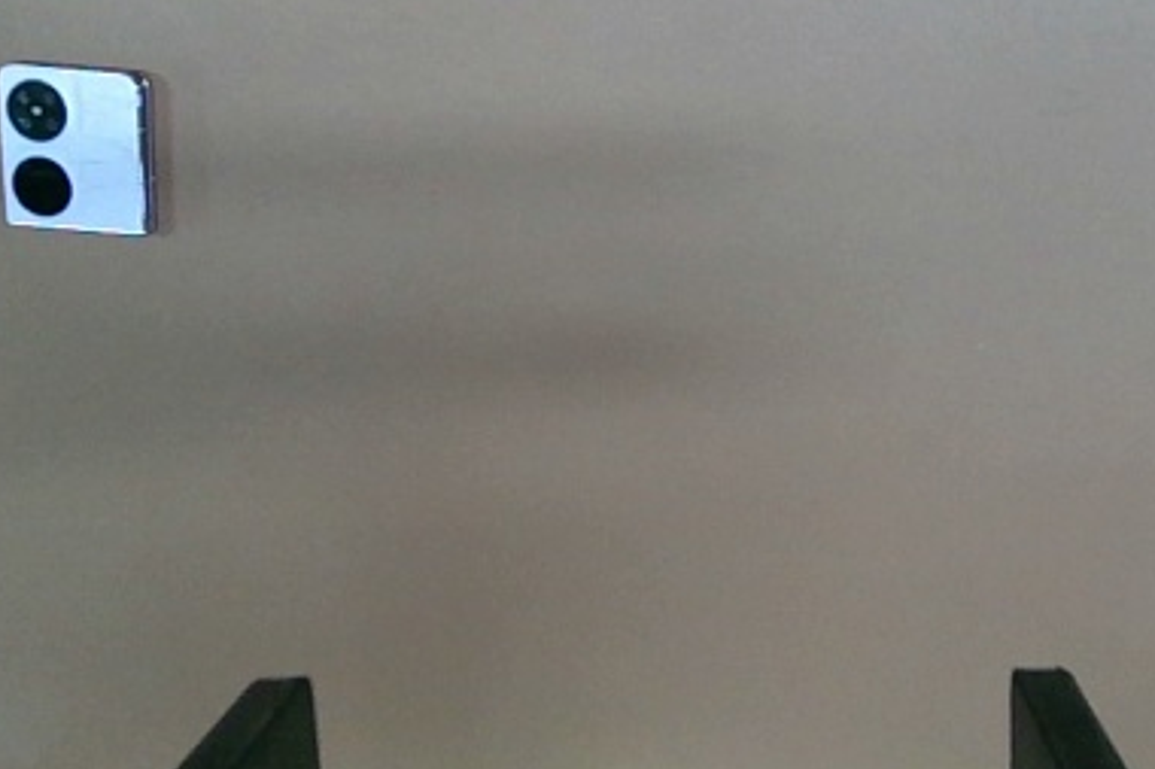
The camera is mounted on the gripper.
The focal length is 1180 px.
the phone how wide
I need it in meters. Answer: I'd estimate 0.080 m.
What's the distance to the phone from the camera position in meters? Answer: 0.599 m or so.
